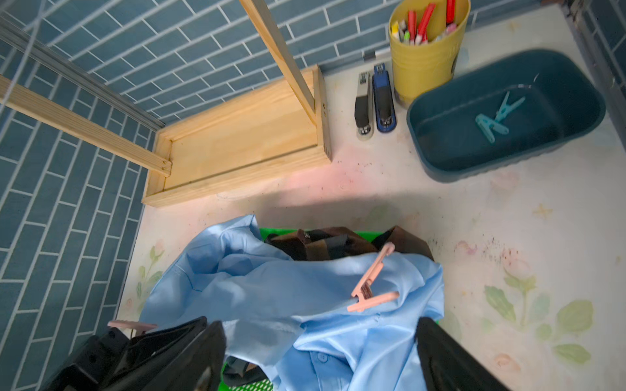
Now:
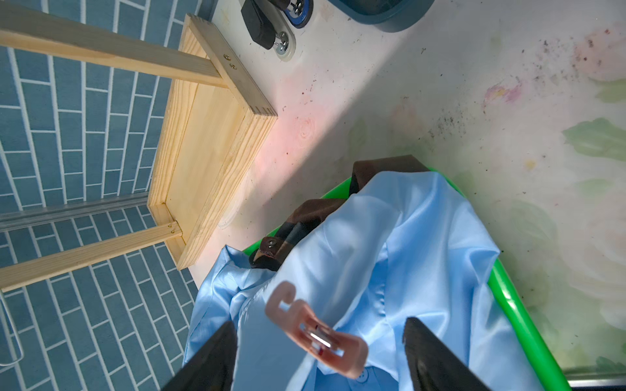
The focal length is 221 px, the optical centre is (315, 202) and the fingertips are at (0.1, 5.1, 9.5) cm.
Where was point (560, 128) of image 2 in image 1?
[484, 283]
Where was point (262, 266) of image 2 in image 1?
[282, 247]
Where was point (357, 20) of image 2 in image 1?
[420, 157]
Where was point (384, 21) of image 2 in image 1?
[431, 170]
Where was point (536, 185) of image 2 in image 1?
[461, 306]
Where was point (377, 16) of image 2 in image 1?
[430, 164]
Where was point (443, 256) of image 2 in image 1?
[424, 305]
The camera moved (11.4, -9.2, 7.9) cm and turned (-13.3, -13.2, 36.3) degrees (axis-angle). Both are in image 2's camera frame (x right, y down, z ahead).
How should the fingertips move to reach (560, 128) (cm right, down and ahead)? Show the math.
In image 1: (484, 283)
Lens distortion: small, but non-square pixels can throw off triangulation
Depth by eye ≈ 19.5 cm
Right of the camera ≈ 21.7 cm
Down from the camera ≈ -6.2 cm
From the fingertips = (right, down, depth) − fingertips = (21.7, -6.2, 19.5) − (0.1, 5.1, 9.5) = (21.6, -11.3, 10.0) cm
Would the fingertips close on that exact spot? no
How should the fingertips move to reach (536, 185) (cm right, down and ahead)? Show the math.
In image 1: (461, 306)
Lens distortion: small, but non-square pixels can throw off triangulation
Depth by eye ≈ 21.1 cm
Right of the camera = (x − centre x) × depth / focal length = (536 − 315) × 21.1 / 221 = 21.1 cm
Down from the camera = (y − centre y) × depth / focal length = (185 − 202) × 21.1 / 221 = -1.6 cm
From the fingertips = (right, down, depth) − fingertips = (21.1, -1.6, 21.1) − (0.1, 5.1, 9.5) = (21.0, -6.7, 11.6) cm
Would the fingertips close on that exact spot? no
